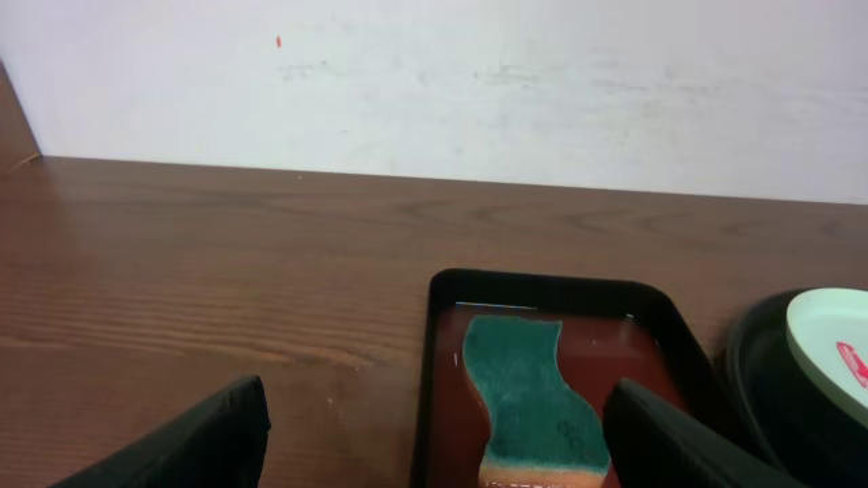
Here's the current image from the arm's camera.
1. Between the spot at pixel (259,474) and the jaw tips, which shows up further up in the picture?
the jaw tips
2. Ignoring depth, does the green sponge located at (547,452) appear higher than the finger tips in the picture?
no
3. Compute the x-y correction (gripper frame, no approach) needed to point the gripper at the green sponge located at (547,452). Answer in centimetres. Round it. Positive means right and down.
6, 13
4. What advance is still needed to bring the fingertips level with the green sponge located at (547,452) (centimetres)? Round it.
9
